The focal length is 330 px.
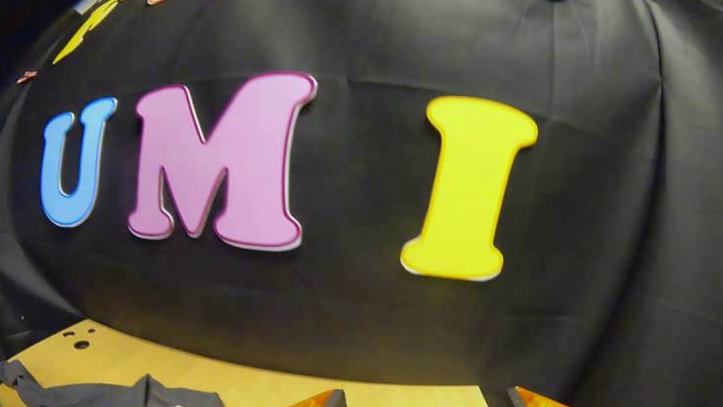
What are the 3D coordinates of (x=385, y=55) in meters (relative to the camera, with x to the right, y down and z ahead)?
(0.024, -0.254, 0.430)

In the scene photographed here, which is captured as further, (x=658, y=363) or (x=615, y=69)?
(x=615, y=69)

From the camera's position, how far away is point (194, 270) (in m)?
0.498

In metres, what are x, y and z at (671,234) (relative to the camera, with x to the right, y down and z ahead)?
(0.527, 0.029, 0.351)

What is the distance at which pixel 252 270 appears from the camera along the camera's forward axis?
1.602ft

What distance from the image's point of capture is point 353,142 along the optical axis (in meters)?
0.447

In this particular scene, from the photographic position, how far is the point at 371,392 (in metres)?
0.493

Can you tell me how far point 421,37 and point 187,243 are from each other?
523 mm

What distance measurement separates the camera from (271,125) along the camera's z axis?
1.472ft

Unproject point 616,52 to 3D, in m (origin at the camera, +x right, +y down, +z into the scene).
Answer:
(0.444, -0.365, 0.390)

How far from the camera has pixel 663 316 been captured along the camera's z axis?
31.6 cm

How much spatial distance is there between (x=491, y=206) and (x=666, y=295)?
369 mm

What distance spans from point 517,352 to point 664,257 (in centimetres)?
34.9

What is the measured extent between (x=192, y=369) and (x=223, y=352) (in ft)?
0.303

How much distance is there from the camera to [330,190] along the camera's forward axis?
0.457m

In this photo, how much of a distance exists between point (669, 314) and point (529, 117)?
446mm

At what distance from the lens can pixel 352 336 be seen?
0.506 metres

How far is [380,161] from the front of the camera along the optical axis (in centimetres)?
44.8

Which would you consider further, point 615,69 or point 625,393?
point 615,69

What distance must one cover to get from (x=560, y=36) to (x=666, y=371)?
0.684m
